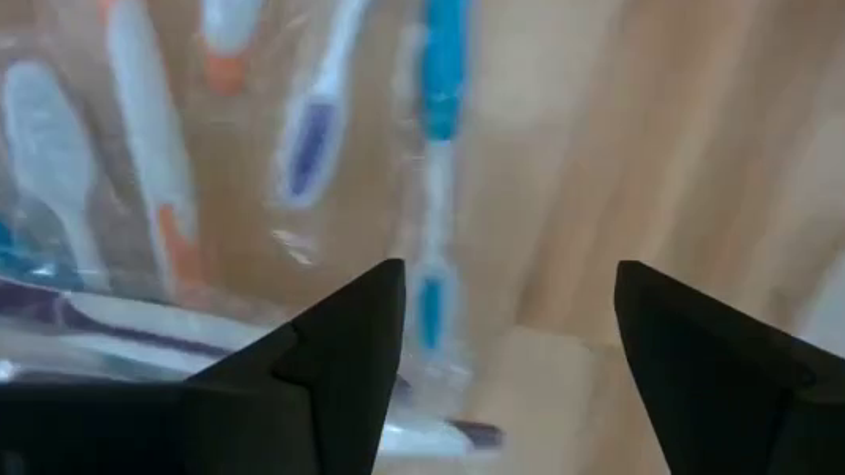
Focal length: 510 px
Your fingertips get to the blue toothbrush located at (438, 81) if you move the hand 2 centimetres left, 4 centimetres up and 4 centimetres forward.
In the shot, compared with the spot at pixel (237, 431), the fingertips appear higher.
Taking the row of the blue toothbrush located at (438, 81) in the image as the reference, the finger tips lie below it.
